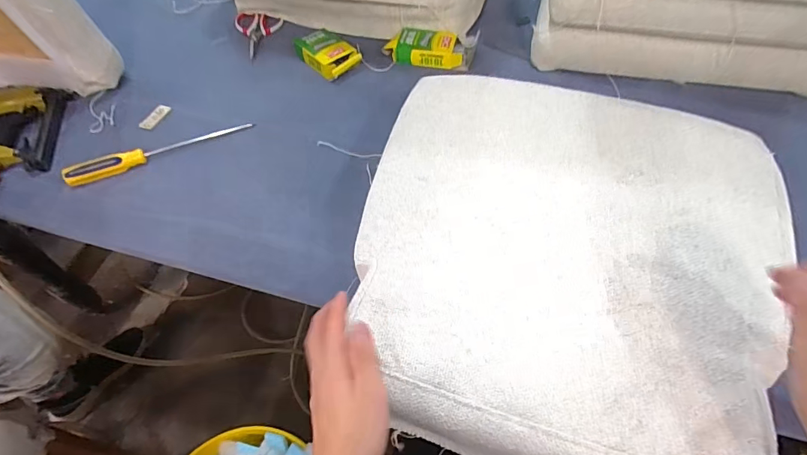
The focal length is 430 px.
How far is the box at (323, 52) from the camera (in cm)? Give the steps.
Edge pixels: (304, 36), (348, 71)
Actual size ~ 11.0 cm
Size in pixels = sqrt((348 - 304)**2 + (71 - 36)**2) = 56 px
Depth = focal length * actual size / size in pixels = 430 * 11.0 / 56 = 84.5 cm
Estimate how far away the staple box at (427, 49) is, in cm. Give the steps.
Edge pixels: (382, 48), (471, 57)
Actual size ~ 17.4 cm
Size in pixels = sqrt((471 - 382)**2 + (57 - 48)**2) = 89 px
Depth = focal length * actual size / size in pixels = 430 * 17.4 / 89 = 84.1 cm
